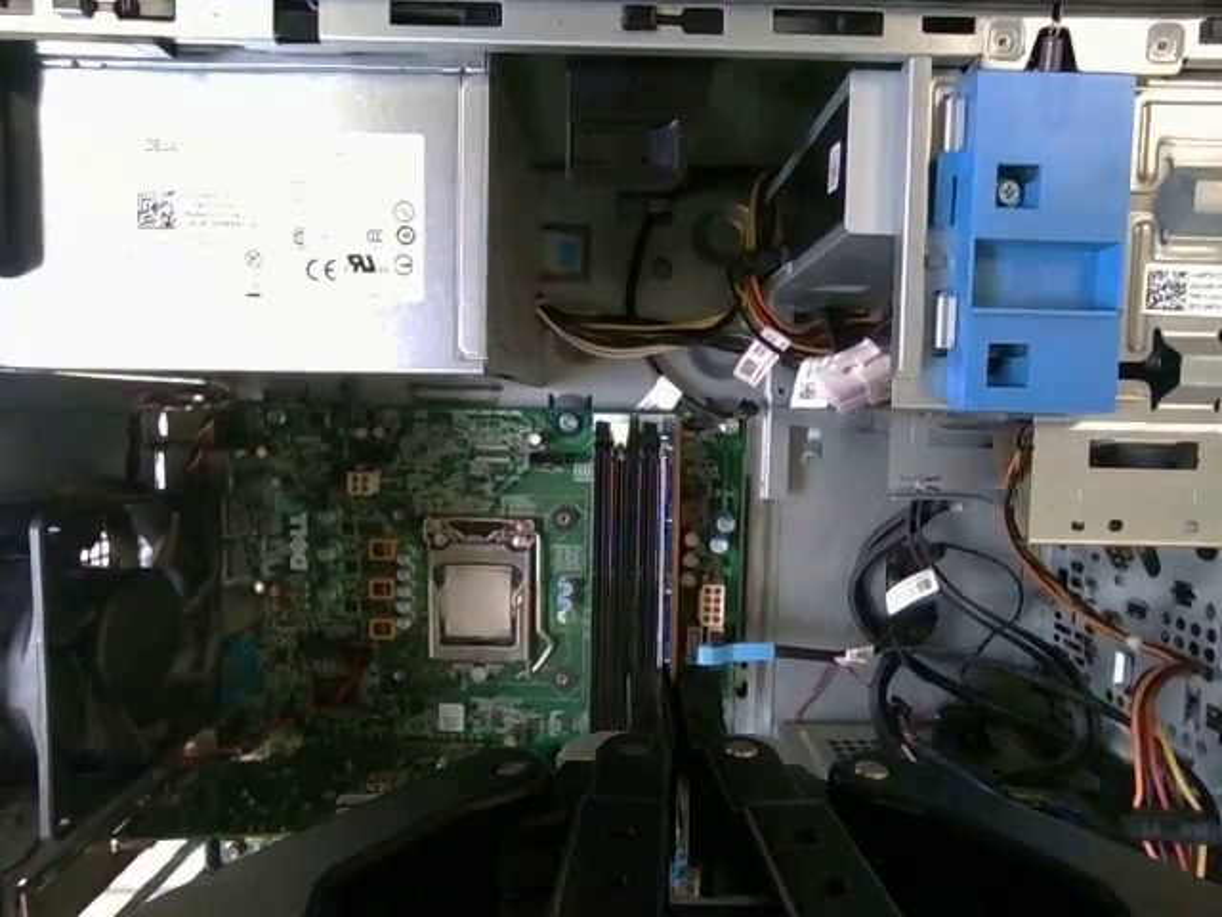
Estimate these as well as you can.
The estimate for the length of the blue plastic bracket is 8.1 centimeters.
Looking through the camera, the green motherboard is about 34.6 centimeters away.
The blue plastic bracket is approximately 4.5 centimeters in width.
Between the square metal processor socket and the blue plastic bracket, the lens is nearest to the blue plastic bracket.
